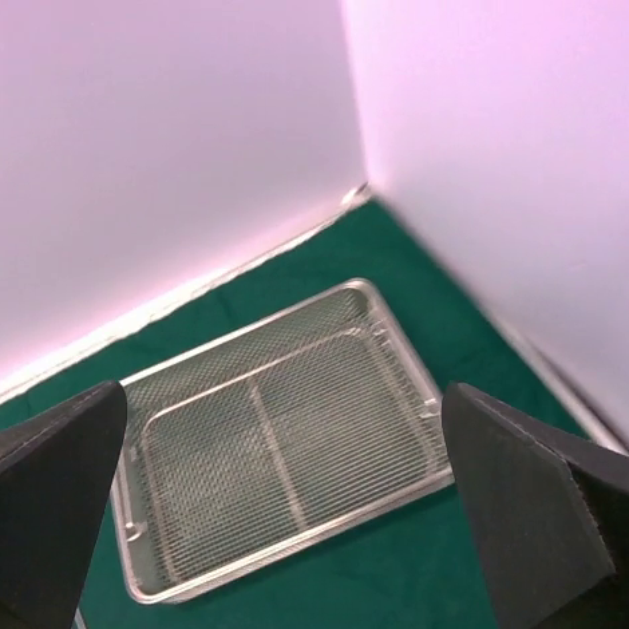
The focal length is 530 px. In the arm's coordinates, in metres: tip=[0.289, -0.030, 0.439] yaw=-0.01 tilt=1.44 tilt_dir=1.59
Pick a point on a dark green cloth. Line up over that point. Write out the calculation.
Dark green cloth: pixel (398, 578)
Going straight down, the gripper lands at: (394, 575)
Gap right in the picture ≈ 0.004 m
Gap up in the picture ≈ -0.003 m
Picture right, in the arm's axes = (cos(yaw), sin(yaw)) = (cos(-0.01), sin(-0.01)) = (1.000, -0.010)
Picture up, in the arm's axes = (-sin(yaw), cos(yaw)) = (0.010, 1.000)
Move = gap right × picture right + gap up × picture up = 0.004 × (1.000, -0.010) + (-0.003) × (0.010, 1.000) = (0.004, -0.003) m
Goal = tip + move = (0.289, -0.030) + (0.004, -0.003) = (0.293, -0.033) m
Length of the move = √(0.004² + (-0.003)²) = 0.005 m
Lined up already (within 0.02 m)? 0.005 < 0.02, so yes
